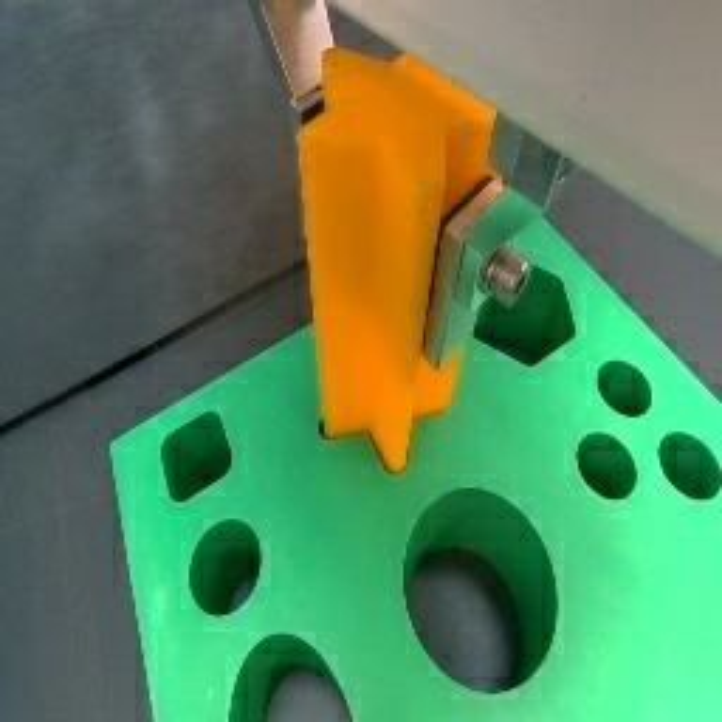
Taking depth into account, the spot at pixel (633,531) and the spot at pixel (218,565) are 15.8 cm apart.
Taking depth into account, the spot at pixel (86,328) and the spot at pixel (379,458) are 18.2 cm apart.
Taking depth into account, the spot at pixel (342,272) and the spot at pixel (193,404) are 9.4 cm apart.
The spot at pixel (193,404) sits 19.3 cm from the camera.
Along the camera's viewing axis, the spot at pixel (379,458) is 17.6 cm out.
